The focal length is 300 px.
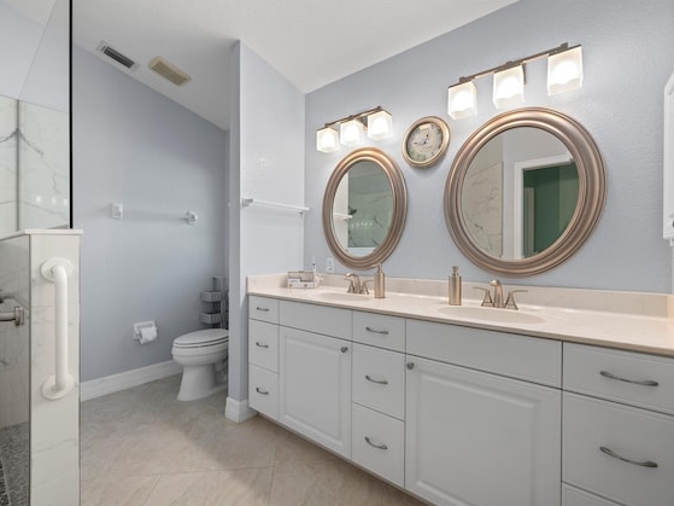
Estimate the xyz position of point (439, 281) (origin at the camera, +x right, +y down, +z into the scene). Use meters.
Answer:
(0.61, 0.17, 1.79)

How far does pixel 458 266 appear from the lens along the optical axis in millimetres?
1751

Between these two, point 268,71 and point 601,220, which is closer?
point 601,220

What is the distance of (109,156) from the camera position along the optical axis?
7.84 feet

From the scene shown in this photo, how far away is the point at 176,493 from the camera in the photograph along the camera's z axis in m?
1.38

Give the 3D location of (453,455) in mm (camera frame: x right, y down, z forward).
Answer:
(447, 775, 1157)

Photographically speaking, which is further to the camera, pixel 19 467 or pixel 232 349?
pixel 232 349

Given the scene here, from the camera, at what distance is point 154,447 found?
1708 millimetres

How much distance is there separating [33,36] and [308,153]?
1.88 metres

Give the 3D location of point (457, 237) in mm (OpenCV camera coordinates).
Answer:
(690, -90, 1731)

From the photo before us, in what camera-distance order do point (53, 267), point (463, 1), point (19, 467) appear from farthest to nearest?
point (463, 1)
point (19, 467)
point (53, 267)

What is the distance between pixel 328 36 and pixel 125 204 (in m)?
2.04

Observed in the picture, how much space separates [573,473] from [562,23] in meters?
1.90

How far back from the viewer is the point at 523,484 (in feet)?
3.32

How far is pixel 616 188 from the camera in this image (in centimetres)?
135

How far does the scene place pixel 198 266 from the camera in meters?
2.99

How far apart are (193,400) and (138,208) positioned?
164 centimetres

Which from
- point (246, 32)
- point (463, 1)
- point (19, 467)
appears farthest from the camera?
point (246, 32)

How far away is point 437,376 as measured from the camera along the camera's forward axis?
120 cm

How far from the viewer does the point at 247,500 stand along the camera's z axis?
1341mm

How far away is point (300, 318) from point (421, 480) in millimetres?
907

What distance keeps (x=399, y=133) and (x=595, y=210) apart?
115 centimetres

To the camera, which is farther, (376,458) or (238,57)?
(238,57)
